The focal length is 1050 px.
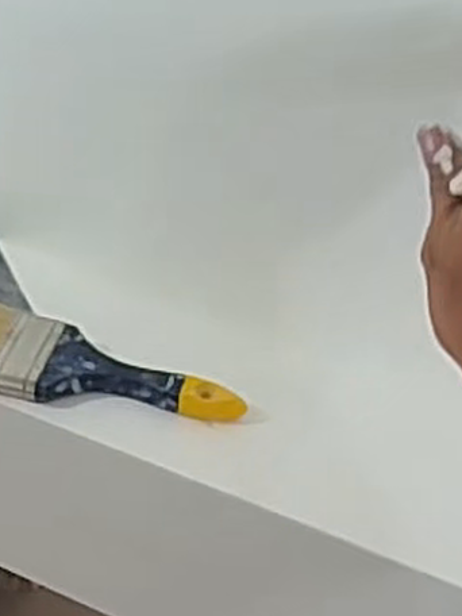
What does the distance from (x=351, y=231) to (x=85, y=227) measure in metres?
0.203

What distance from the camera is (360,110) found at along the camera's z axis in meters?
0.778

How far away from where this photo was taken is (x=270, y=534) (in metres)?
0.738

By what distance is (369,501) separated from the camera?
26.57 inches

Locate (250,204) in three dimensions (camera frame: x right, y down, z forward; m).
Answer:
(0.013, -0.074, 0.794)

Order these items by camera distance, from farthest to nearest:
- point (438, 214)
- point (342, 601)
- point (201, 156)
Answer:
1. point (201, 156)
2. point (342, 601)
3. point (438, 214)

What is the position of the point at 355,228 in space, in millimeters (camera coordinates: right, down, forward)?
(86, -53, 759)

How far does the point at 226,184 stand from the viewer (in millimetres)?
801

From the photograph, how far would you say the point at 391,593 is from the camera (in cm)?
72.5

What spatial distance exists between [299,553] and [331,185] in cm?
26.2

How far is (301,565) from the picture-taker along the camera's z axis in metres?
0.731

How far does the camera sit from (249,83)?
813mm

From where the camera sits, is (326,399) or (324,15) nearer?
(326,399)

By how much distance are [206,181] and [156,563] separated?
11.24 inches

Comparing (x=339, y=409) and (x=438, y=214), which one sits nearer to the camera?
(x=438, y=214)

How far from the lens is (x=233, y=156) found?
804 millimetres

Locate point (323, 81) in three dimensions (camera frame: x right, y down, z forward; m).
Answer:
(0.064, -0.159, 0.791)

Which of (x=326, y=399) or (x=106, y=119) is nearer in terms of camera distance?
(x=326, y=399)

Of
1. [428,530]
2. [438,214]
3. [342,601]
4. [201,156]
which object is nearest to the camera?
[438,214]

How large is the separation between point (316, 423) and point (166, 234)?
0.196 meters

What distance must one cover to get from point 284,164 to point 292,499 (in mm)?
253

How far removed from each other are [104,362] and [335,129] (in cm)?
23.9

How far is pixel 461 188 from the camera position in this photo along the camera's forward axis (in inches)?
20.01
